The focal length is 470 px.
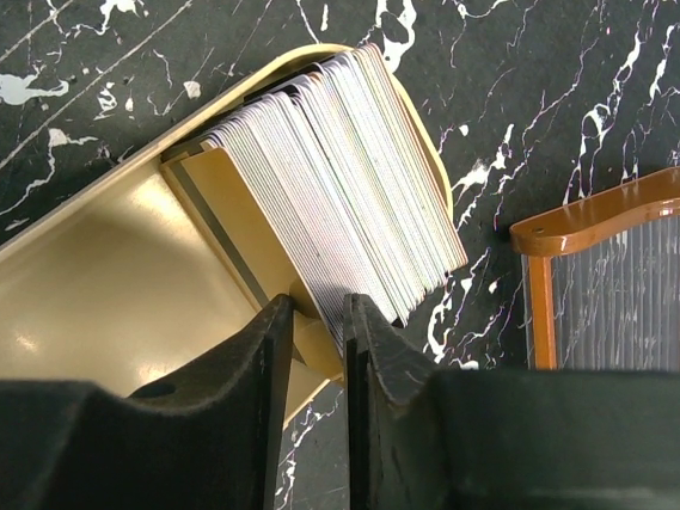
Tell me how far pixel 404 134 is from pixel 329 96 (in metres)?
0.03

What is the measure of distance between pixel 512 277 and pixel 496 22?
0.461 ft

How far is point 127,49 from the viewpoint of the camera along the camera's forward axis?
0.532 ft

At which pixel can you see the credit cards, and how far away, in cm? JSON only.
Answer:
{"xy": [343, 172], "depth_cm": 14.0}

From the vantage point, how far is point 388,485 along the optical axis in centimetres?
6.2

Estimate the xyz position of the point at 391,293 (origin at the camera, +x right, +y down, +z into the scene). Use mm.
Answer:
(17, 12, 154)

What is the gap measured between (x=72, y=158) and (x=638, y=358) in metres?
0.39

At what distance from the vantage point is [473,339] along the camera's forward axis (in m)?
0.27

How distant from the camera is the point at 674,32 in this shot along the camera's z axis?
0.32 metres

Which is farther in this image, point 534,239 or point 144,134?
point 534,239

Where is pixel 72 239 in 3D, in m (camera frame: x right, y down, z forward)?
(-0.091, -0.005, 0.159)

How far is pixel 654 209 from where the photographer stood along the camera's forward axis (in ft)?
0.85

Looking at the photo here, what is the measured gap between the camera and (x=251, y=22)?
0.18 metres

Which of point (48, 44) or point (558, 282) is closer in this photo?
point (48, 44)

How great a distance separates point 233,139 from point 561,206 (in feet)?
0.76

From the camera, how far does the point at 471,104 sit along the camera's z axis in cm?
24.1

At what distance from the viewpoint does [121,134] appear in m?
0.17

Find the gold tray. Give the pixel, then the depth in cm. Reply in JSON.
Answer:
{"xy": [93, 303], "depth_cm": 16.6}

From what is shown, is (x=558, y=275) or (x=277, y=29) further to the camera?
(x=558, y=275)
